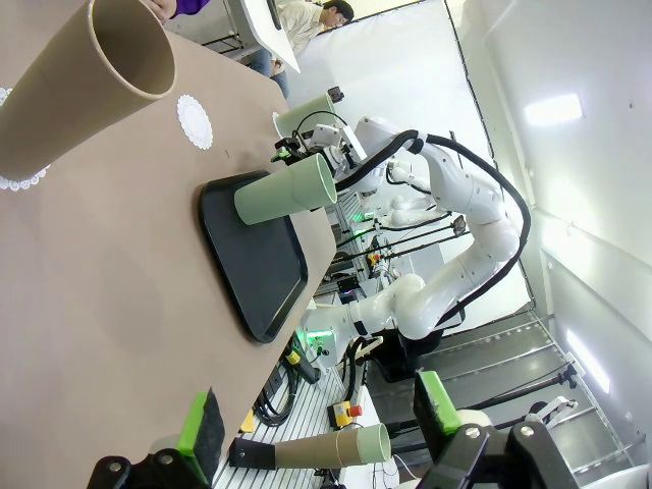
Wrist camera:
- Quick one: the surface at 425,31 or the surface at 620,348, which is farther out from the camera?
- the surface at 425,31
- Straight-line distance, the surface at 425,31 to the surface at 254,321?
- about 11.2 ft
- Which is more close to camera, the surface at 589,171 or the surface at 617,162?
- the surface at 617,162
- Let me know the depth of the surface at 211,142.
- about 1.9 ft
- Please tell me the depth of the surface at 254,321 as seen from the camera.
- about 1.8 ft
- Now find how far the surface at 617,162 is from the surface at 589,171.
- about 1.3 ft
